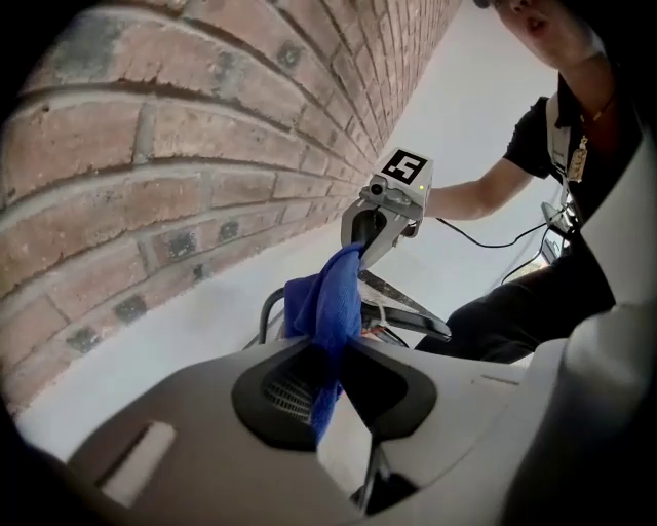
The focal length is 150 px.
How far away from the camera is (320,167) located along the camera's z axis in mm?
332

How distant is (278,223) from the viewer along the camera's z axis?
1.071 feet

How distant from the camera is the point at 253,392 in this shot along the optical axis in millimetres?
45

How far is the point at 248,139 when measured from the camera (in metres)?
0.147

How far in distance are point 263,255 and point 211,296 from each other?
0.467 feet

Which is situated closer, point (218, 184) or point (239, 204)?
point (218, 184)

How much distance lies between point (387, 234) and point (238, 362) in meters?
0.211

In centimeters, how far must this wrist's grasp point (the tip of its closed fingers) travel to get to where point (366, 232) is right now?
17.6

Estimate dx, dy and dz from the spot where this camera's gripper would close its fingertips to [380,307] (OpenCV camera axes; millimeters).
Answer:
(45, -6, 35)

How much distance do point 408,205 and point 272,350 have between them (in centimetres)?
23.9

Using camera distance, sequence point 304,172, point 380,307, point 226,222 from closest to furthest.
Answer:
point 380,307 < point 226,222 < point 304,172

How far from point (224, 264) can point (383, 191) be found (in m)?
0.286

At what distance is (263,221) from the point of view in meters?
0.275

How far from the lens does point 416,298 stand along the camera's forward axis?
0.977 metres

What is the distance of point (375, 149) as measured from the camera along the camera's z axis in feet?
1.950

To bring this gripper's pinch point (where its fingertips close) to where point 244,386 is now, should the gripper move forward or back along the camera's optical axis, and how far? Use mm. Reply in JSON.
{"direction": "back", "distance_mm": 63}

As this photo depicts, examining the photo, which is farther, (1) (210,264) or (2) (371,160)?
(2) (371,160)

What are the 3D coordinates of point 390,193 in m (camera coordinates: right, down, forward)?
(0.095, -0.099, 0.211)

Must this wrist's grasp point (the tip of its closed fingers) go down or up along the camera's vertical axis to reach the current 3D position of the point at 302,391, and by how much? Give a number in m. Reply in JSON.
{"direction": "down", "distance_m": 0.034}

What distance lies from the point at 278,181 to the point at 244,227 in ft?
0.323

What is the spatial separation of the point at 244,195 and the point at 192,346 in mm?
292

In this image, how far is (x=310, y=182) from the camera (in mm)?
337

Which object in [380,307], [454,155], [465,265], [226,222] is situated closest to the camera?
[380,307]

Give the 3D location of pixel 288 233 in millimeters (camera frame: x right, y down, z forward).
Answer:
(-99, -70, 399)

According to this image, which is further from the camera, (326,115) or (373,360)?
(326,115)

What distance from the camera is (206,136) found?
0.104m

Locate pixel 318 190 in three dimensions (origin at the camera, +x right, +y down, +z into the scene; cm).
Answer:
(-2.1, -18.9, 39.8)
